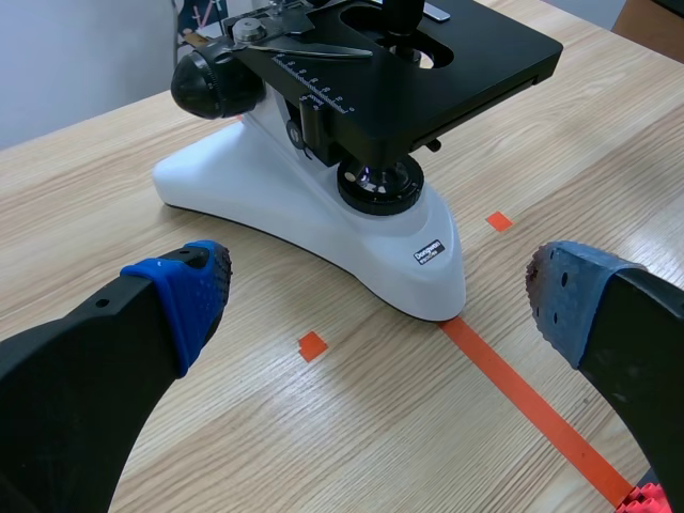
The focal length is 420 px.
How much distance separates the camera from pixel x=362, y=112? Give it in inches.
About 8 inches.
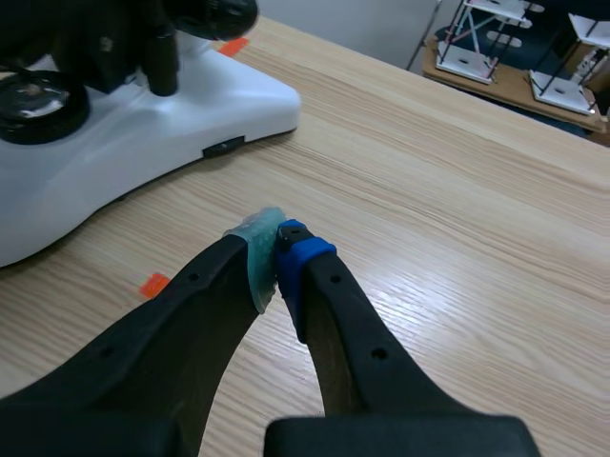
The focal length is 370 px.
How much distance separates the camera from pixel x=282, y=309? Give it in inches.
About 11 inches.
